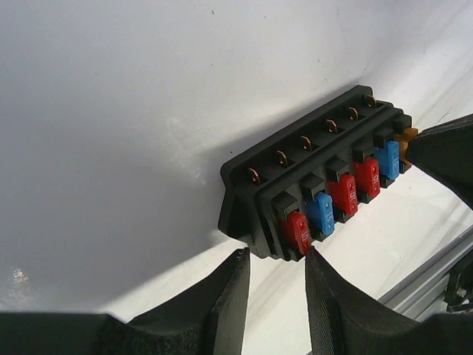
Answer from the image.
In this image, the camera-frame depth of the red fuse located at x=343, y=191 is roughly 0.142 m.
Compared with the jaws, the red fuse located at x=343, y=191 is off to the right.
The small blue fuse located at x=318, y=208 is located 0.033 m from the end effector's fingertips.
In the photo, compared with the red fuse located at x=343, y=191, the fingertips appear lower.
